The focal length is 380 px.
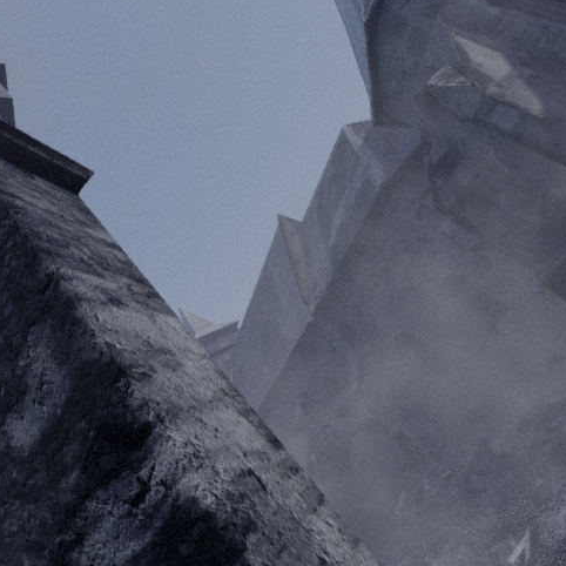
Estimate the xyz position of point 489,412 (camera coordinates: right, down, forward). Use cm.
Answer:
(657, 417, 1284)

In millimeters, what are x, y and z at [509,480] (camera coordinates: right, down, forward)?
(4337, 3832, 7792)

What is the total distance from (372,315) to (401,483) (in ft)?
22.9

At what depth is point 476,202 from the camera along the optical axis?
8567mm

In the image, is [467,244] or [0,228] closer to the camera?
[0,228]

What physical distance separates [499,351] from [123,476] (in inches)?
517

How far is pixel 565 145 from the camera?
5446 millimetres

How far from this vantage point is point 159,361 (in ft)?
4.01

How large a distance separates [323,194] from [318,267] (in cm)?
371

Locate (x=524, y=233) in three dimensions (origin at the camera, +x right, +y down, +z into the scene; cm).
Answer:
(491, -103, 817)

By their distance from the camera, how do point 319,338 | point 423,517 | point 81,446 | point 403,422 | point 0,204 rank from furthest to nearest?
point 319,338 > point 403,422 > point 423,517 > point 0,204 > point 81,446

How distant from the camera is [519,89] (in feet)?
18.8

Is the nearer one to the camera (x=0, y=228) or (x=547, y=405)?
(x=0, y=228)

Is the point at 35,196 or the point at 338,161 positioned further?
the point at 338,161

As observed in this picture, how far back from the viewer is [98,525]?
0.99m

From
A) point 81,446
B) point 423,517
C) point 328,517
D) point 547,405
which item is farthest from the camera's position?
point 423,517

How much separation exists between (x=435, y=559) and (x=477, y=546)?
194 cm

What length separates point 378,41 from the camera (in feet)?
24.7

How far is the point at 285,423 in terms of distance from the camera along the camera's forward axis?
19.8 metres

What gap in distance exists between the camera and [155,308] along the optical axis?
158cm

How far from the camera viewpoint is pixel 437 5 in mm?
6549

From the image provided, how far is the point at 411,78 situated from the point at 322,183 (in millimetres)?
10664

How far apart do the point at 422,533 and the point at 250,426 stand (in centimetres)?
1064
